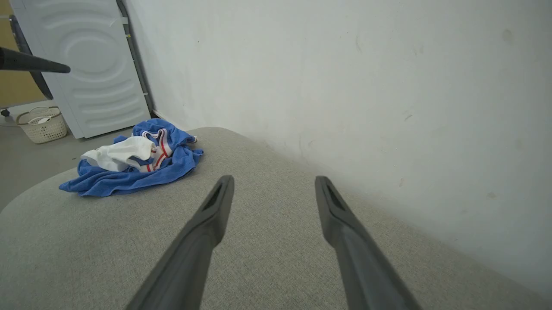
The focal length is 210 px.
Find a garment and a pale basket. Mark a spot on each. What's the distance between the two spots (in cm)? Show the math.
Garment: pixel (117, 155), depth ≈ 36.3 cm
Pale basket: pixel (45, 131), depth ≈ 130.6 cm
Offset in the image plane ≈ 120.2 cm
Depth offset = 130.6 - 36.3 = 94.3 cm
Distance = √(offset in the image plane² + depth offset²) = √(120.2² + 94.3²) = 152.8 cm
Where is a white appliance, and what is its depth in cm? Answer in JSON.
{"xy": [71, 28], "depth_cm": 110.4}
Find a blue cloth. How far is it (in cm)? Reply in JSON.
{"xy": [100, 183], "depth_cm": 34.7}
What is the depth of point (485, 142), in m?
0.286
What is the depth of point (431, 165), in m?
0.352
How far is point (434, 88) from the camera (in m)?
0.311
